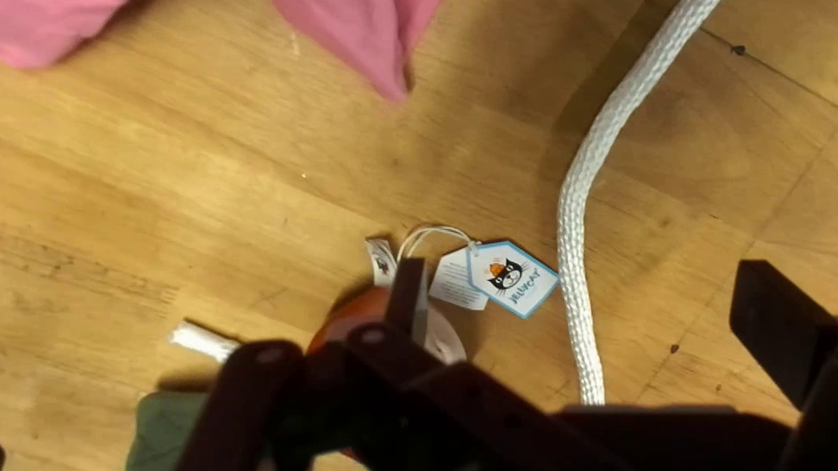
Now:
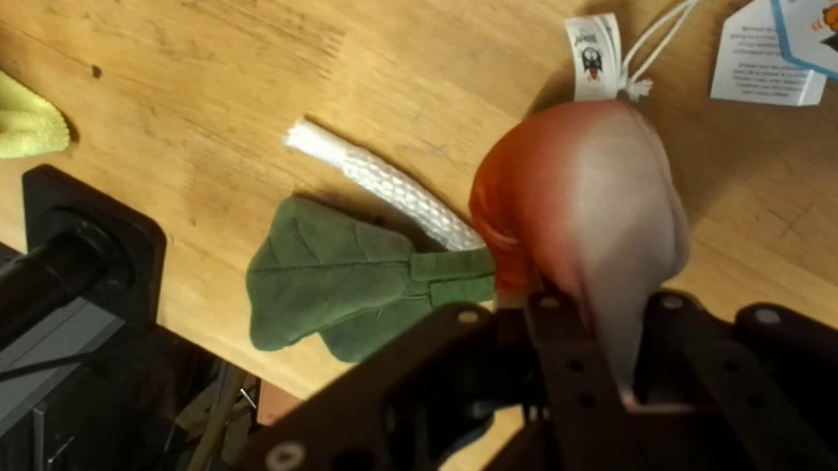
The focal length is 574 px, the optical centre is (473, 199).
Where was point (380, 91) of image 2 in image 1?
[208, 323]
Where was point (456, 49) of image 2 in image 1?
[262, 294]
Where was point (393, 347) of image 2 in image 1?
on the gripper
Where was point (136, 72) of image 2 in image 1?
out of view
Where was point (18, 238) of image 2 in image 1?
out of view
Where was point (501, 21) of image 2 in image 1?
[291, 277]
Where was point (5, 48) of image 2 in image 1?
out of view
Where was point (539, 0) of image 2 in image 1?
[314, 265]
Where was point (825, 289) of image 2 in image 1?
hidden
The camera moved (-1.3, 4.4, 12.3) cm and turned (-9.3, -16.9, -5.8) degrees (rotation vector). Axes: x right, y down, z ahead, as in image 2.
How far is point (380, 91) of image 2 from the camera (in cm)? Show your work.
Match in image 1: (208, 323)
Lens distortion: small
Without the rotation = (208, 323) rotated by (9.3, 16.9, 5.8) degrees = (391, 205)
Shift in y = 205 − 91 = 114 px
Pixels from centre = 205 − 199 = 6 px
Depth = (focal length × move down − pixels from centre × move ahead) ÷ shift = (574 × 4.4 − 6 × 12.3) ÷ 114 = (2525.6 − 73.8) ÷ 114 = 2451.8 ÷ 114 = 21.5 cm
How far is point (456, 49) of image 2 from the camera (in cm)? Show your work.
Match in image 1: (262, 294)
Lens distortion: small
Without the rotation = (262, 294) rotated by (9.3, 16.9, 5.8) degrees = (438, 185)
Shift in y = 185 − 49 = 136 px
Pixels from centre = 185 − 199 = -14 px
Depth = (focal length × move down − pixels from centre × move ahead) ÷ shift = (574 × 4.4 − (-14) × 12.3) ÷ 136 = (2525.6 − (-172.2)) ÷ 136 = 2697.8 ÷ 136 = 19.8 cm
